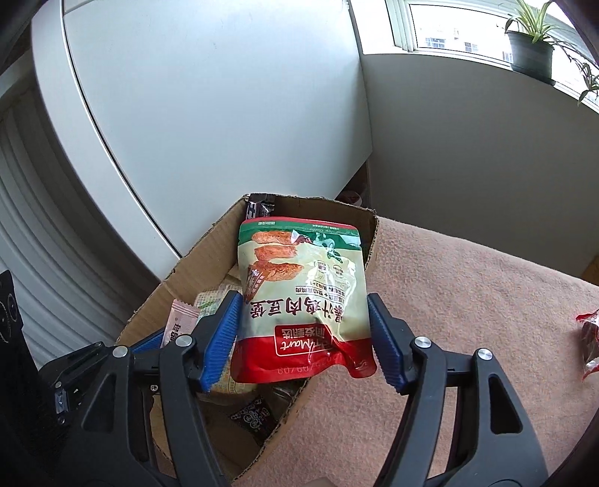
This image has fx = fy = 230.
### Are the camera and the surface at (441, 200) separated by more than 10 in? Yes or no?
yes

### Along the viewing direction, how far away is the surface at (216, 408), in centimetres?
14.7 cm

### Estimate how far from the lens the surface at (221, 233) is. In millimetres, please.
252 mm

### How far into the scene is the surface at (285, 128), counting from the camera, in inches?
13.8 in

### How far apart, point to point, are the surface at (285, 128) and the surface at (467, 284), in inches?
13.4 in

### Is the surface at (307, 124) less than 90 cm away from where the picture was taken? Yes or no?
yes

